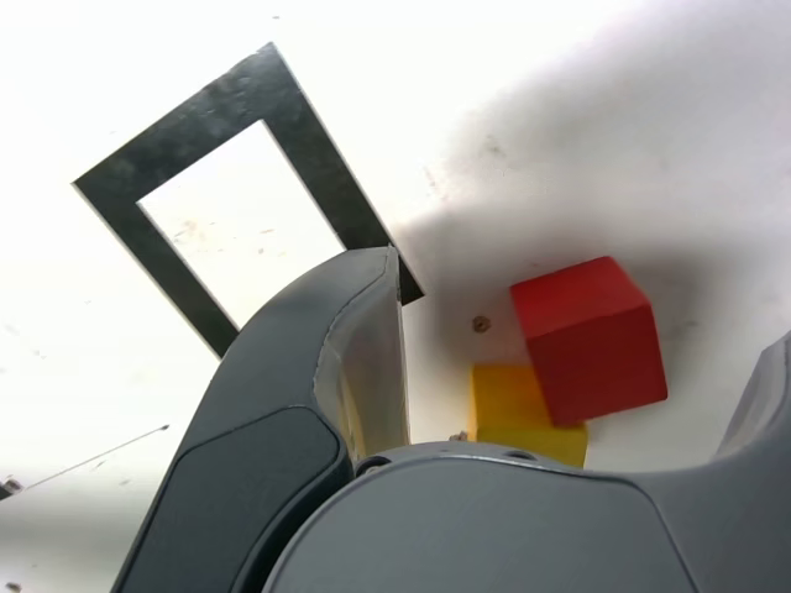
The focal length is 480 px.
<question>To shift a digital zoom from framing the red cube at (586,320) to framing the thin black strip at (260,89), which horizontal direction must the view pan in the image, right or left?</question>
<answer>left</answer>
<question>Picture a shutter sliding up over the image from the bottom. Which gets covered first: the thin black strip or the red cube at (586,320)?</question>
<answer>the red cube</answer>
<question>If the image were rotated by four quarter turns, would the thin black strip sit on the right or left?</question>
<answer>left</answer>
